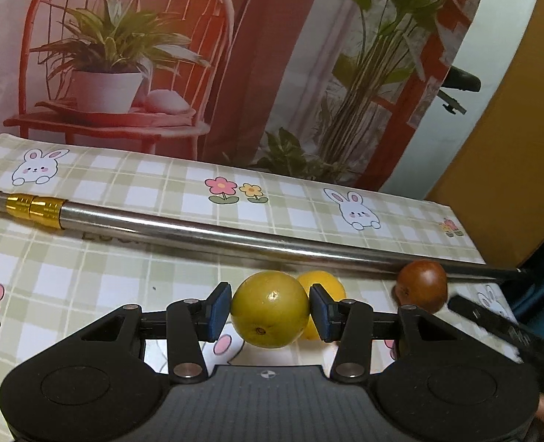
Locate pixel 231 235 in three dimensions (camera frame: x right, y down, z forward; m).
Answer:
(-0.038, 0.013, 0.255)

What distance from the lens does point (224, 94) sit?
0.479 metres

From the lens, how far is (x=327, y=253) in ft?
0.917

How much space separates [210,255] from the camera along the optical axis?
0.263 m

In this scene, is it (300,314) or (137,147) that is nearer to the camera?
(300,314)

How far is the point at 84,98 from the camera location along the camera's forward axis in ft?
1.280

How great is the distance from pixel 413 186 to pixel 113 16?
1209 mm

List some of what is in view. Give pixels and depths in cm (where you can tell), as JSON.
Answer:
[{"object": "yellow-green round fruit", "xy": [269, 308], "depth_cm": 13.1}, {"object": "table", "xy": [90, 287], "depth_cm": 19.3}, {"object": "long steel pole", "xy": [237, 238], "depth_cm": 25.6}, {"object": "yellow lemon", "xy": [327, 284]}, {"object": "dark red-brown fruit", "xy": [422, 286], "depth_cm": 25.9}]

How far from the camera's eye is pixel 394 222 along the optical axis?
41.8 centimetres

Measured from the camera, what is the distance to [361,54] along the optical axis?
1.499 ft

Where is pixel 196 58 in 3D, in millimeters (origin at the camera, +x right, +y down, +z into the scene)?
(-132, -284, 410)

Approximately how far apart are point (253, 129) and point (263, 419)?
555 mm

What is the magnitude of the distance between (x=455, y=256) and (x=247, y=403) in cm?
49.1

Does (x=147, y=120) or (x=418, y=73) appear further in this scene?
(x=418, y=73)

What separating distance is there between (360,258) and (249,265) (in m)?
0.121

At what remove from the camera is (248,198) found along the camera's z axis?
34.5 cm

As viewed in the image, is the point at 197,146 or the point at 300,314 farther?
the point at 197,146

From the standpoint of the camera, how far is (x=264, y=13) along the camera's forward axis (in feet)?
1.217
